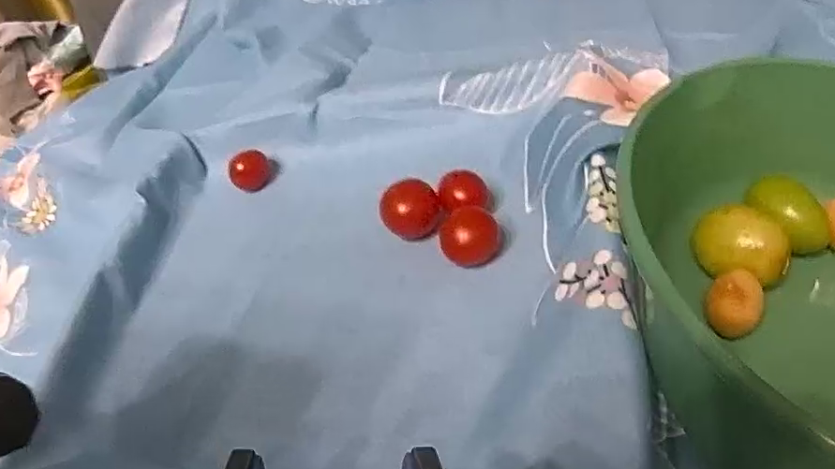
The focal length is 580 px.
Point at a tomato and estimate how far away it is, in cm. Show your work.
Position in the image: (411, 209)
Endpoints: (410, 178), (410, 239)
Size in the image = 239 - 178 = 61 px
Physical size ≈ 3.2 cm
Depth = focal length * physical size / size in the image = 580 * 3.2 / 61 = 30.4 cm
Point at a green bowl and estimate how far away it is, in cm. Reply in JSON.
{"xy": [781, 407], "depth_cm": 10.3}
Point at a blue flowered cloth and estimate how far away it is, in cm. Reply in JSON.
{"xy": [182, 318], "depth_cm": 31.9}
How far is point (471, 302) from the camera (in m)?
0.258
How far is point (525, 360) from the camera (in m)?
0.225
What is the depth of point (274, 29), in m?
0.538
